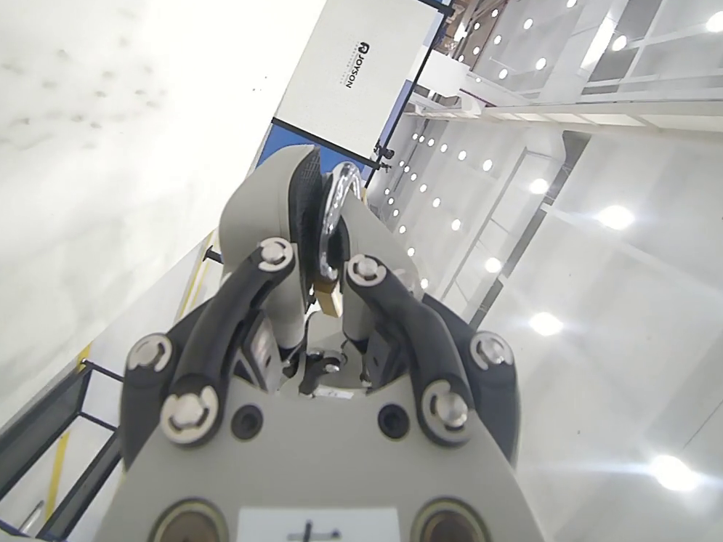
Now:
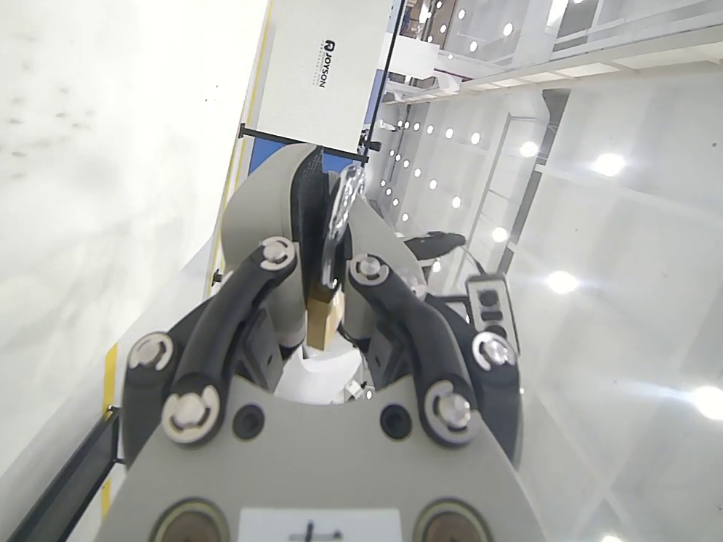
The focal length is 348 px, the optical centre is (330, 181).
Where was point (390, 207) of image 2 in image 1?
[390, 216]
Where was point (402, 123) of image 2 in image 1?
[417, 136]
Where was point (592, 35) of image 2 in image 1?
[624, 86]
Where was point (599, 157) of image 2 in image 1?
[607, 207]
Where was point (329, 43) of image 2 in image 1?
[364, 46]
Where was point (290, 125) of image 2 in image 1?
[311, 119]
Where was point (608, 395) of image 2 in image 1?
[569, 444]
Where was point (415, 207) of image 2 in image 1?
[414, 222]
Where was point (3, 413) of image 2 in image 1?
[18, 370]
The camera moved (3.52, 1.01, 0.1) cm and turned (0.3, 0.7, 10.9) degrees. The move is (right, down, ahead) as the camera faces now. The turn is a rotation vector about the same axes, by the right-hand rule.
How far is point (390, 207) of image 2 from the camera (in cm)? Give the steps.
Same point in image 1: (390, 216)
Lens distortion: small
Corrected for the turn = (390, 216) rotated by (-0.3, -0.7, -10.9) degrees = (391, 206)
Parallax in x = 391 - 390 = 1 px, too small to triangulate
Depth ~ 1191.1 cm
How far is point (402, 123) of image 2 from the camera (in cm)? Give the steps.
Same point in image 1: (417, 136)
Lens distortion: small
Corrected for the turn = (417, 136) rotated by (-0.3, -0.7, -10.9) degrees = (403, 123)
Parallax in x = 403 - 402 = 1 px, too small to triangulate
Depth ~ 1170.0 cm
